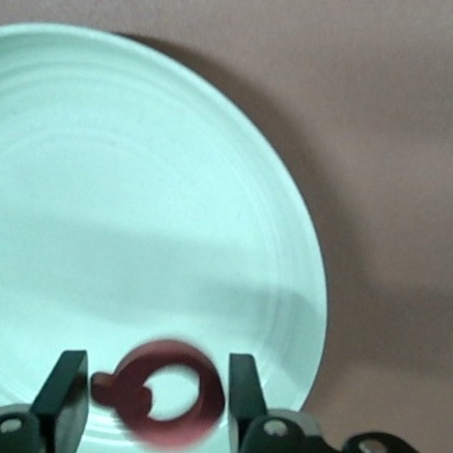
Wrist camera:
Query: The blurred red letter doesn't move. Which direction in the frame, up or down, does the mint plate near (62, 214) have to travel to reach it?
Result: Down.
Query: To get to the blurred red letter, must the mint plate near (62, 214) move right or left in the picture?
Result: Right.
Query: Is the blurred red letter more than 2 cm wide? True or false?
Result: True.
